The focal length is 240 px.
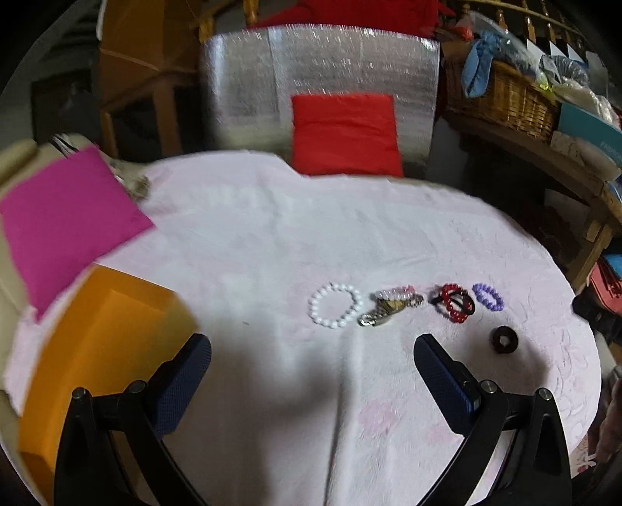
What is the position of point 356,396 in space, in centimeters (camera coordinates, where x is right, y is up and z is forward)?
(4.4, -12.1, 19.9)

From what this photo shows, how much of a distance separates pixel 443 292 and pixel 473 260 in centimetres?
15.1

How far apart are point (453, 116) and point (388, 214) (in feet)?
2.239

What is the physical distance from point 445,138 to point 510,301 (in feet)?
2.936

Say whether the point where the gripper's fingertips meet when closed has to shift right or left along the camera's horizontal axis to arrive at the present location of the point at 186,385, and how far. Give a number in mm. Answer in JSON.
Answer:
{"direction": "left", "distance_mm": 49}

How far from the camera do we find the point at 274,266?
34.2cm

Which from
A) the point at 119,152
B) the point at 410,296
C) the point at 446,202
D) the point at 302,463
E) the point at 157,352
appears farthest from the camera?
the point at 119,152

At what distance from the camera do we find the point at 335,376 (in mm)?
216

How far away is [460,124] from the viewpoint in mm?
678

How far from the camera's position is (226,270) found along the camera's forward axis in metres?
0.338

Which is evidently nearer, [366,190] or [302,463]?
[302,463]

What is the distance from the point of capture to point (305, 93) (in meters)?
0.782

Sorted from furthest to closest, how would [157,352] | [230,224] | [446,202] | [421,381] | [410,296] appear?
1. [446,202]
2. [230,224]
3. [410,296]
4. [421,381]
5. [157,352]

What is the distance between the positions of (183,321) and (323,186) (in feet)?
1.547

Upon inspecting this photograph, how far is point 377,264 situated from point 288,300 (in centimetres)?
14.1

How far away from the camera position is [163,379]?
67mm

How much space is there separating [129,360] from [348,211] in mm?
448

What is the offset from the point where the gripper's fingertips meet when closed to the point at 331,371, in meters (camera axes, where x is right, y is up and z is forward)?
(0.021, -0.068, 0.090)

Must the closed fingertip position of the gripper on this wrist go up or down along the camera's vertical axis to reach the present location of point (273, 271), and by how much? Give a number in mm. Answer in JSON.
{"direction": "up", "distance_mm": 28}

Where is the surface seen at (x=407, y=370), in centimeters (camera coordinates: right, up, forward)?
(10.0, -10.5, 21.3)

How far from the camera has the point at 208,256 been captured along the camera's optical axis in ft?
1.202

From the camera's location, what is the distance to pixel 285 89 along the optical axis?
77.2 centimetres

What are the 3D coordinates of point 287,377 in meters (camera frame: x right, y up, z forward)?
(-0.022, -0.109, 0.218)

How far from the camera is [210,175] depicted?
570 mm

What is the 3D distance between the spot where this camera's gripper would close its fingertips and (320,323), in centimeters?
13.9

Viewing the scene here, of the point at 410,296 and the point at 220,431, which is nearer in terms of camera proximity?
the point at 220,431

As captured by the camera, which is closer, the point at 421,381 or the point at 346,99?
the point at 421,381
